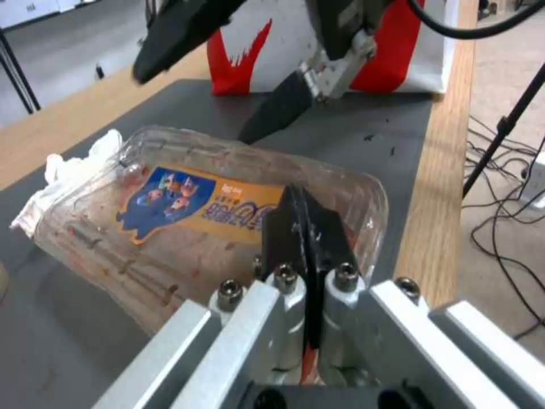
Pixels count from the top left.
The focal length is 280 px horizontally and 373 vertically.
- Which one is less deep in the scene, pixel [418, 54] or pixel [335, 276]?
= pixel [335, 276]
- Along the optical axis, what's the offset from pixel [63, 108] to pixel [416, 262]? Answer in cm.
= -31.9
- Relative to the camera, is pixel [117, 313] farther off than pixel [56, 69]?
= No
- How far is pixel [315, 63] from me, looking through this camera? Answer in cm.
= 17.2
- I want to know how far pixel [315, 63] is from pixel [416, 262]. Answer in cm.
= 10.7
